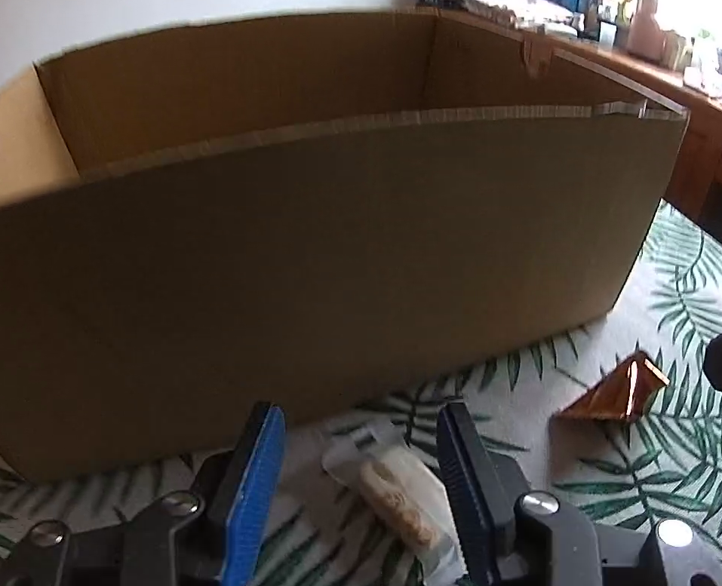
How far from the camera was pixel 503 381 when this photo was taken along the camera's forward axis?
0.200 metres

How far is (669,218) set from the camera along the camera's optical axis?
0.323 metres

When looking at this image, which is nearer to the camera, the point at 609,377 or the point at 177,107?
the point at 609,377

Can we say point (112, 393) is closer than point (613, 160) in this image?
Yes

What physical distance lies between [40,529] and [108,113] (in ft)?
0.930

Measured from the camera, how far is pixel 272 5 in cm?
162.3

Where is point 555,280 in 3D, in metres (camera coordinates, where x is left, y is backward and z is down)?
(-0.082, -0.183, -0.005)

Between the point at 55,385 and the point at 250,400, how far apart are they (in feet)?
0.221

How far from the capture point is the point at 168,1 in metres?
1.424

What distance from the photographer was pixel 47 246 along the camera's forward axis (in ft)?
0.291

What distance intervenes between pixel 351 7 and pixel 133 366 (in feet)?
6.805

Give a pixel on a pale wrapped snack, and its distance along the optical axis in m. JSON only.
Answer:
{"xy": [405, 505], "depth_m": 0.140}

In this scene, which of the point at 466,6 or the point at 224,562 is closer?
the point at 224,562

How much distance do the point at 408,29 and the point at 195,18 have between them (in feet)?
5.428

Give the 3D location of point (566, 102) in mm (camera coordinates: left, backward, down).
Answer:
(-112, -220, -104)

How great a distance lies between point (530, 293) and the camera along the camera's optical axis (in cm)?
18.1

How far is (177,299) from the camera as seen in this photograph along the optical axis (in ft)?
0.375

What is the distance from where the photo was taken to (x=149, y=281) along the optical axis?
107 mm
